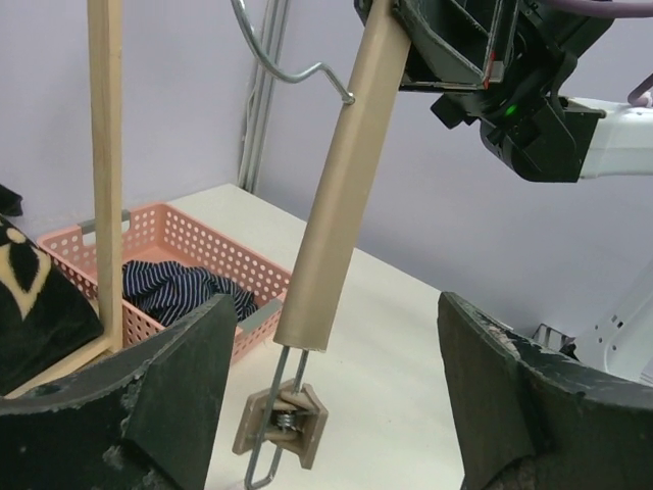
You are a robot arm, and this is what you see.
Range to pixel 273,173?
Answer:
1056 millimetres
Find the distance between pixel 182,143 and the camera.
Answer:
890 millimetres
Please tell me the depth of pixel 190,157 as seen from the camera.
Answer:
926 millimetres
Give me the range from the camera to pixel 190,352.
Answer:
108 millimetres
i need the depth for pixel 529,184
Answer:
780 millimetres
